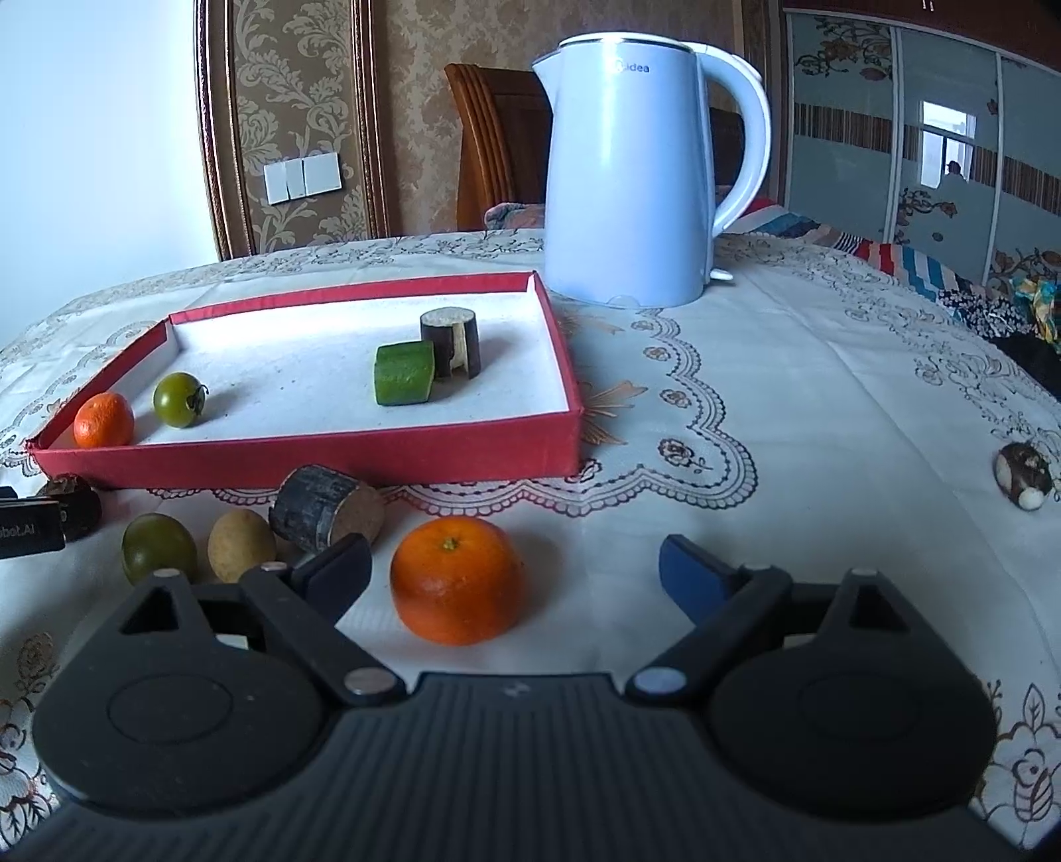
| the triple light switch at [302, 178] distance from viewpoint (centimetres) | 93.5 |
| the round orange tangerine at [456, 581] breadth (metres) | 0.041 |
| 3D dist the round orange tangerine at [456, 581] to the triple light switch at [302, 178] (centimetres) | 108.7 |
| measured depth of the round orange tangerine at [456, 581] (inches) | 5.3 |
